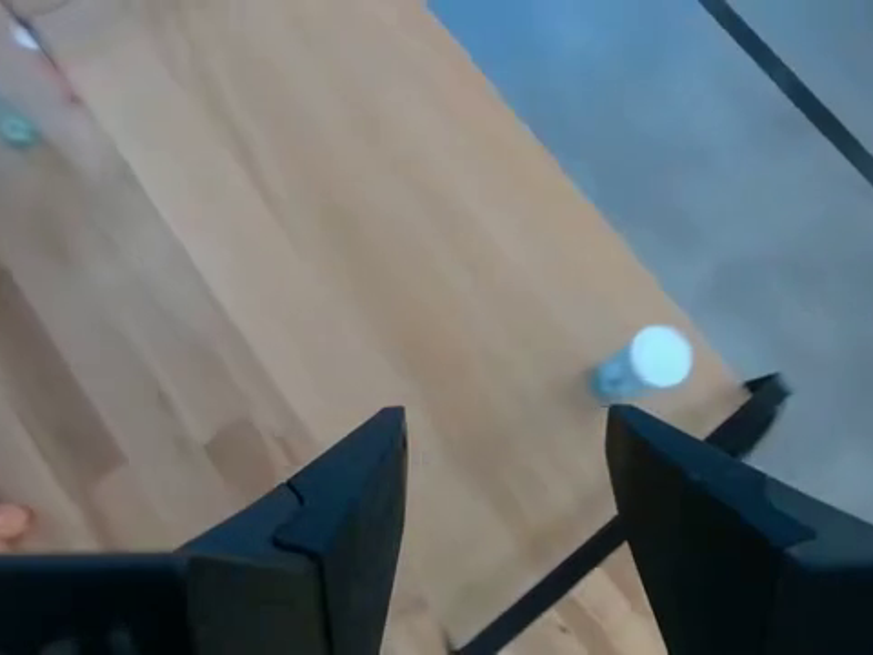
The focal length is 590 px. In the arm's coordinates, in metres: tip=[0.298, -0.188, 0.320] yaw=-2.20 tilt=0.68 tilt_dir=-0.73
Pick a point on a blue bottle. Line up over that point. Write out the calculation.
Blue bottle: pixel (644, 362)
Going straight down, the gripper lands at: (450, 486)
Error right in the picture ~ 0.075 m
Error up in the picture ~ 0.048 m
Picture right, in the arm's axes = (cos(yaw), sin(yaw)) = (cos(-2.20), sin(-2.20)) = (-0.589, -0.808)
Picture up, in the arm's axes = (-sin(yaw), cos(yaw)) = (0.808, -0.589)
Move = error right * picture right + error up * picture up = 0.075 * (-0.589, -0.808) + 0.048 * (0.808, -0.589) = (-0.005, -0.089) m
Target = tip + move = (0.298, -0.188) + (-0.005, -0.089) = (0.293, -0.277) m
Distance to move = sqrt((-0.005)**2 + (-0.089)**2) = 0.089 m
Lined up to begin with (within 0.02 m)? 0.089 >= 0.02, so no
